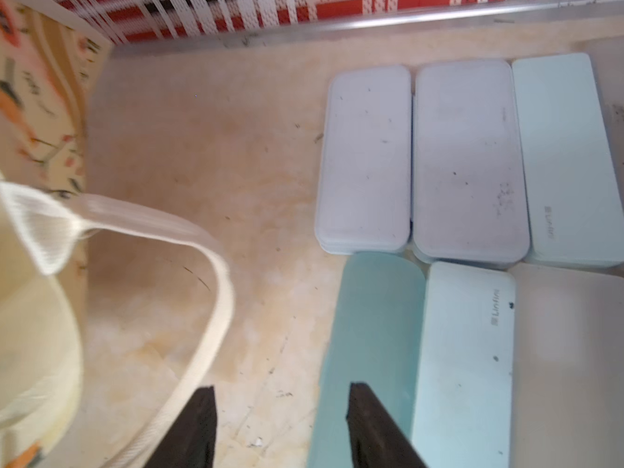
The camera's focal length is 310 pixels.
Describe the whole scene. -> A group of rounded rectangular cases in white, pale blue and teal sits on the right of a worn beige surface. On the left is an open bag with a cream handle and an orange floral pattern, and something red and white runs along the top behind a metallic edge. Two dark gripper tips reach in from the bottom.
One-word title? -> Cases
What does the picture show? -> Several pale white and teal rectangular cases lie on a beige surface beside a patterned bag with a cream handle, with dark gripper tips at the bottom.
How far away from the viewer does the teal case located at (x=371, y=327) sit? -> 291 mm
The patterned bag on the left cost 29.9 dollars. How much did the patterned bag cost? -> The patterned bag cost 29.9 dollars.
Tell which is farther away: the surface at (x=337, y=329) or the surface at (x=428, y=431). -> The surface at (x=337, y=329)
